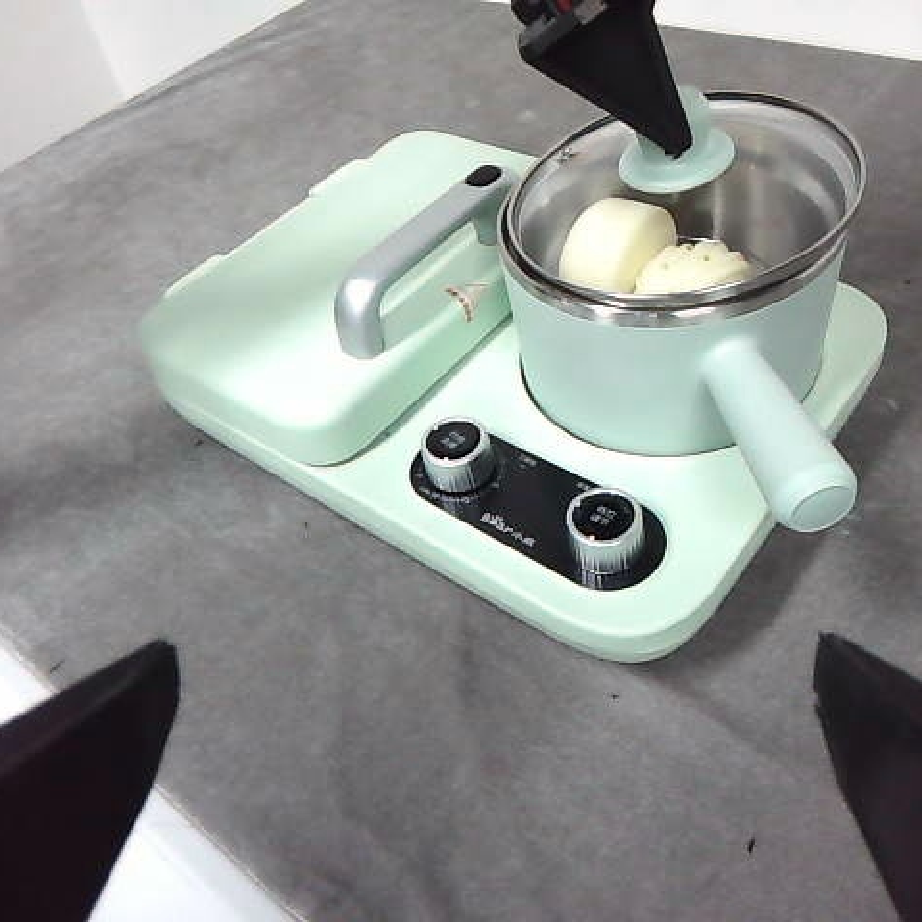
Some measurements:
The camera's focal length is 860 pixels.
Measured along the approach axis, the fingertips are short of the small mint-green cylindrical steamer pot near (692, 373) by 24.9 cm.
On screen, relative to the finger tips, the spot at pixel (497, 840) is lower.
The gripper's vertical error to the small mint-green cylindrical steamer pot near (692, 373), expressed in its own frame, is 2.7 cm down.
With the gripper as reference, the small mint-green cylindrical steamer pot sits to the right.
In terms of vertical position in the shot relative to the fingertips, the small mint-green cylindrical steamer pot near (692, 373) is further up.
